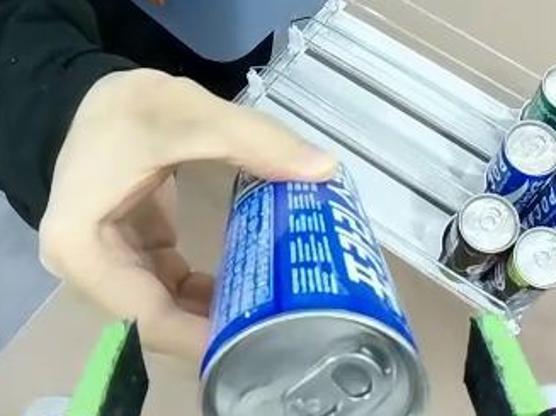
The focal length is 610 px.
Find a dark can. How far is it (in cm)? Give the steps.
Position in the image: (483, 228)
Endpoints: (454, 216), (502, 254)
Apparent size = √((502 - 454)² + (254 - 216)²) = 61 px
Physical size ≈ 5.1 cm
Distance = focal length × physical size / apparent size = 610 × 5.1 / 61 = 51.0 cm
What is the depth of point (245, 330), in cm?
14.5
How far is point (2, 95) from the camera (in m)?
0.283
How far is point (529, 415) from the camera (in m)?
0.102
